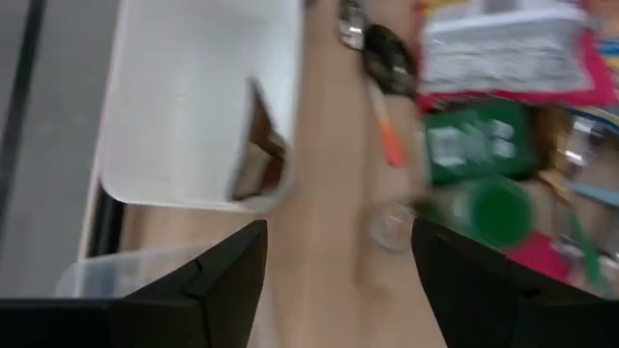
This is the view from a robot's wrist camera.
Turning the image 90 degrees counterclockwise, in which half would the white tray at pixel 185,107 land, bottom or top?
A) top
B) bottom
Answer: B)
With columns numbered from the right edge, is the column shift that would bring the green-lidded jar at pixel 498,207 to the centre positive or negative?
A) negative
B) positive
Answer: B)
